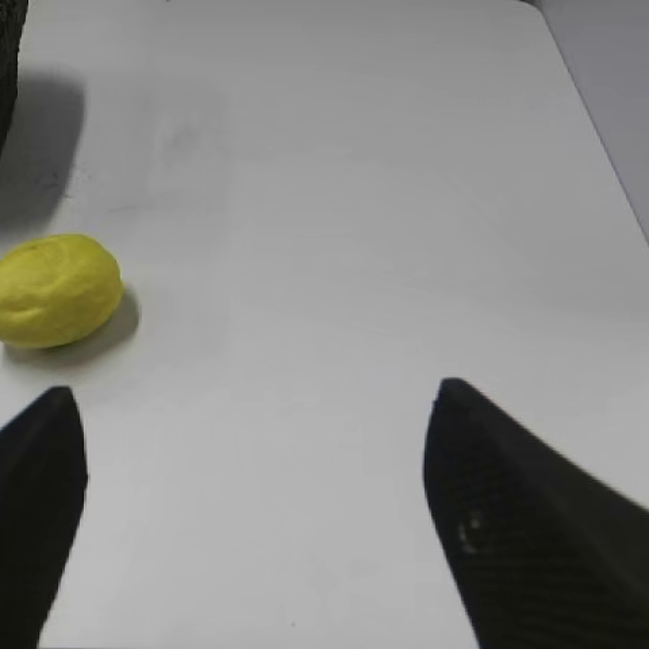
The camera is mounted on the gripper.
After a 7 in push forward along its pointing axis, is the end effector still shy of the lemon? (Y/N)
Answer:
Y
Is the lemon sitting left or right of the fingertips?
Answer:
Left
